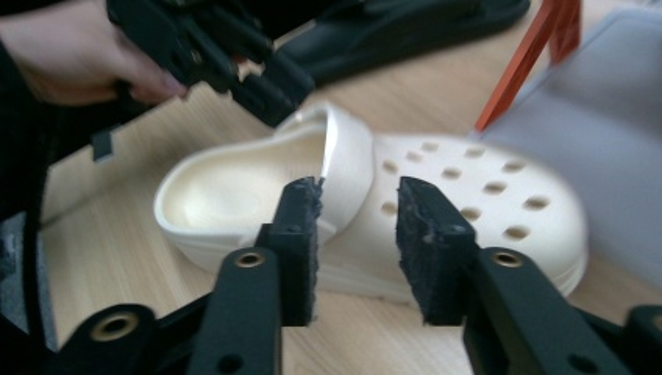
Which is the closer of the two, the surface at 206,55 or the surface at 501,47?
surface at 206,55
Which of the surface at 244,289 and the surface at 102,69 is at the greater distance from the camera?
surface at 102,69
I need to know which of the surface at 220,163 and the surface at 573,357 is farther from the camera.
surface at 220,163
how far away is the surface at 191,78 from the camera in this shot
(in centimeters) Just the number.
19.6
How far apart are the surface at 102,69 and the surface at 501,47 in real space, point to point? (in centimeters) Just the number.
35.2
